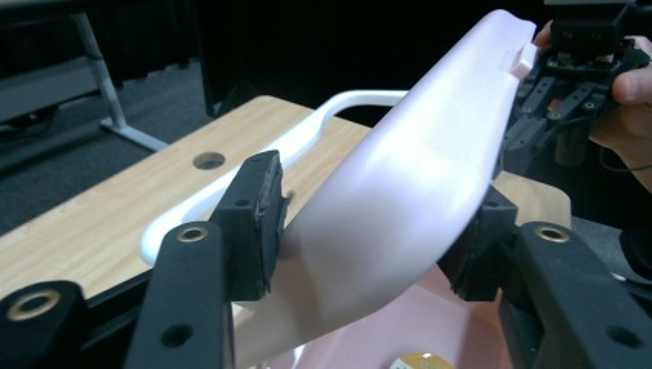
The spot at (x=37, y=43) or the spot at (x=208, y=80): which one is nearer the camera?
The spot at (x=208, y=80)
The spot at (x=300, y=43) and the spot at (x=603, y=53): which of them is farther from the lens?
The spot at (x=300, y=43)
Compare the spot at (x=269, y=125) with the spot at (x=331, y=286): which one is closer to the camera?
The spot at (x=331, y=286)
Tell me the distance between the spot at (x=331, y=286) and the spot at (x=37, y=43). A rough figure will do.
236 cm
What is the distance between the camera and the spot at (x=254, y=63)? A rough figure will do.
143 cm
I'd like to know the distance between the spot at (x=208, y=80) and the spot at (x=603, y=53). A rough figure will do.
147 cm
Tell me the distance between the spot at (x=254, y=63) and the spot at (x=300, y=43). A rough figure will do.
28 cm
